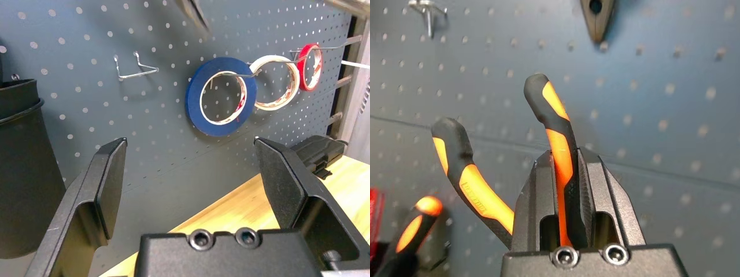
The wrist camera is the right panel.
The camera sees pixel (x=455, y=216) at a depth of 0.247 m.
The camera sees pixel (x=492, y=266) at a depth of 0.240 m.
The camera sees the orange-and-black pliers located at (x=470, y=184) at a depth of 0.112 m.
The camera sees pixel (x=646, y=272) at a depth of 0.062 m.
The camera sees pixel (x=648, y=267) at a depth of 0.063 m.
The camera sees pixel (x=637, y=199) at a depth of 0.200 m.
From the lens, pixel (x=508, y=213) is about 0.111 m away.
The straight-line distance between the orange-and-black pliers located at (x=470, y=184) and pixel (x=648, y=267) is 0.081 m.
